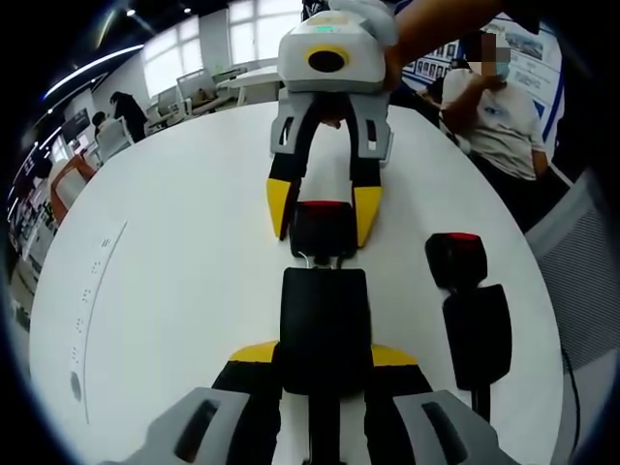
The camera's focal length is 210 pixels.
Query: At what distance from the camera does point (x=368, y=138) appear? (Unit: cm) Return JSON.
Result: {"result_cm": 14.2}
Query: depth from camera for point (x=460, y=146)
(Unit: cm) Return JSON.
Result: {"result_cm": 65.1}
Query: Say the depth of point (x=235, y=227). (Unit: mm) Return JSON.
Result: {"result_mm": 184}
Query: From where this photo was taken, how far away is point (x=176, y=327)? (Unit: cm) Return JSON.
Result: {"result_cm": 12.6}
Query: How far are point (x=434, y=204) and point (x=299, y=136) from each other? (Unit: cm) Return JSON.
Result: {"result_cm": 16.3}
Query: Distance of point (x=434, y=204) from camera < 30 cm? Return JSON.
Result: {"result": true}
